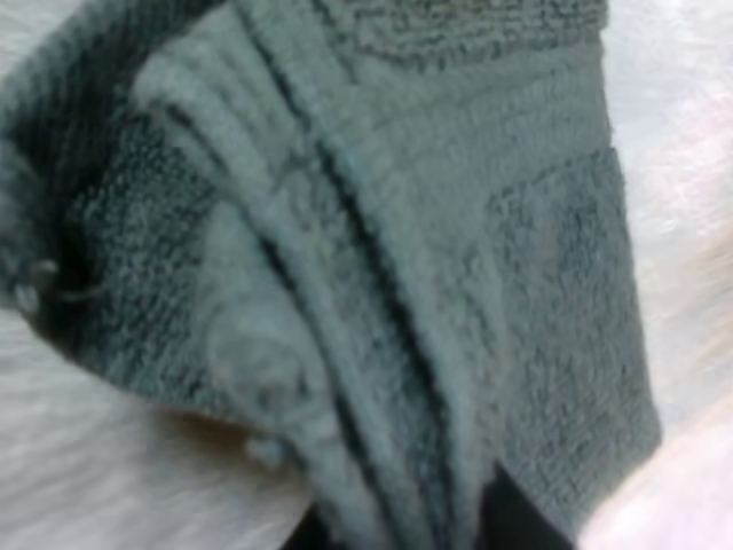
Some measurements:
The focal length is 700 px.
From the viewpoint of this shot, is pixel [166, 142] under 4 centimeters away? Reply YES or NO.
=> NO
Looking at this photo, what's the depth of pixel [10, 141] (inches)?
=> 3.5
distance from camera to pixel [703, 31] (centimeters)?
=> 21.1
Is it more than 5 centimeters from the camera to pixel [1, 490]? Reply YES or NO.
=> YES
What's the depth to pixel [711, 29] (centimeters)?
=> 21.4
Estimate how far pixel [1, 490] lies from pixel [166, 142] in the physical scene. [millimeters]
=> 65
